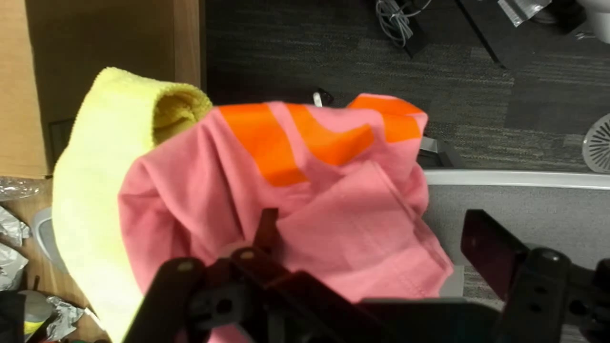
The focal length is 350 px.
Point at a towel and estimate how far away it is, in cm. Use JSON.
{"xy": [138, 110], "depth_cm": 17.9}
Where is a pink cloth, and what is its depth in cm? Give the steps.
Location: (198, 191)
Opposite edges: (120, 218), (427, 193)
Size in pixels = √((427 - 120)² + (218 - 193)²) = 308 px
Physical size ≈ 14.3 cm
Depth = focal length · physical size / size in pixels = 350 · 14.3 / 308 = 16.2 cm
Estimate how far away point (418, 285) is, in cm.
15.0
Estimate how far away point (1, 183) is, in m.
0.563
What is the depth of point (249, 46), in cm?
120.0
